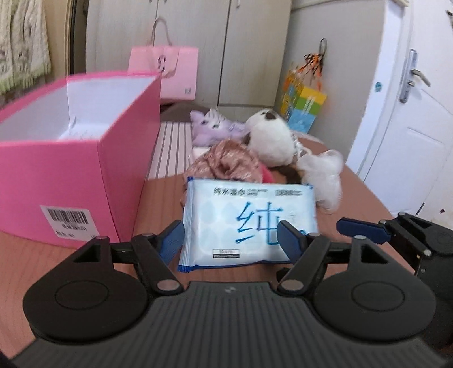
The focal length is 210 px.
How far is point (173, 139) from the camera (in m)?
0.351
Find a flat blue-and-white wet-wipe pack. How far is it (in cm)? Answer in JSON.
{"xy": [249, 224], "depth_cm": 14.6}
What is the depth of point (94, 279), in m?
0.053
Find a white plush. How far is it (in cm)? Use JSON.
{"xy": [270, 141], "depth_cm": 27.2}
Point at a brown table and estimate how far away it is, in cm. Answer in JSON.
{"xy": [158, 198], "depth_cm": 22.7}
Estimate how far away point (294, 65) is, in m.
0.958
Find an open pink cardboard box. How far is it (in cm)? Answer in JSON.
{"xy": [57, 169], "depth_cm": 10.0}
